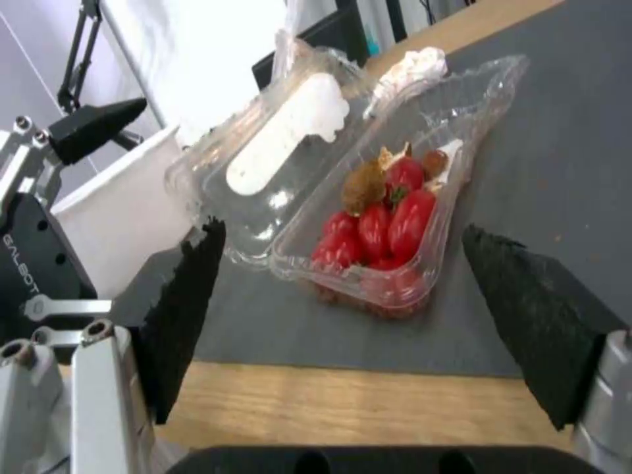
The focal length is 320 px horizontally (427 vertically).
The surface at (438, 417) sits 126 mm from the camera.
In camera coordinates, the tray seen at (368, 217) has a depth of 184 mm.
Seen from the camera, the surface at (617, 155) lies at a depth of 172 mm.
Comparing the surface at (31, 182) and the surface at (596, 249), the more distant object is the surface at (31, 182).
The surface at (150, 296) has a depth from the camera of 84 mm.
Between the tray seen at (368, 217) and the surface at (438, 417), the distance is 87 mm.
